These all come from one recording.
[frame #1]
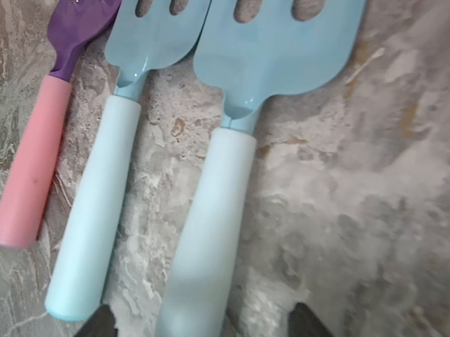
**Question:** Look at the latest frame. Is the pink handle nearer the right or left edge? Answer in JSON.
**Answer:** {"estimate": "left"}

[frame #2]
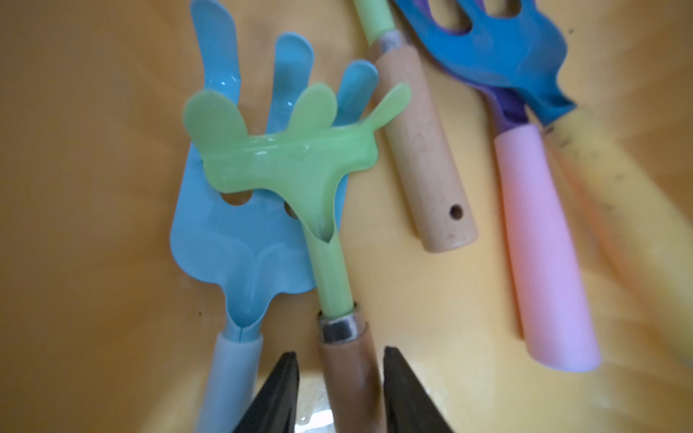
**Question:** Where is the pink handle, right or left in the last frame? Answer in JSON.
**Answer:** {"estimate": "right"}

